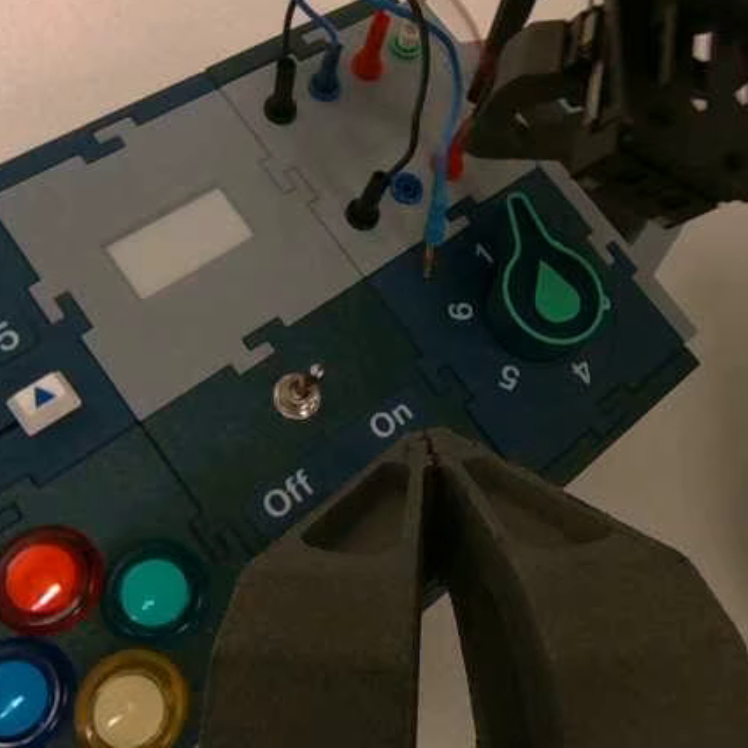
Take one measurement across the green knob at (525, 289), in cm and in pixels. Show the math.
Actual span ≈ 4.3 cm
Edges: (490, 324), (568, 248)
Apparent span = sqrt((568 - 490)^2 + (324 - 248)^2) = 109 px
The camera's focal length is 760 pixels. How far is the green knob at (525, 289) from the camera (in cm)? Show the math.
Depth = focal length * actual span / apparent span = 760 * 4.3 / 109 = 30.0 cm
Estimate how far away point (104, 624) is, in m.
0.23
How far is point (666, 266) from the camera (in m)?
0.43
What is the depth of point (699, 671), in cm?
7.0
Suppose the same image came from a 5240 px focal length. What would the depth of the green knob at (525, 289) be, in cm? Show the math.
Depth = focal length * actual span / apparent span = 5240 * 4.3 / 109 = 206.7 cm
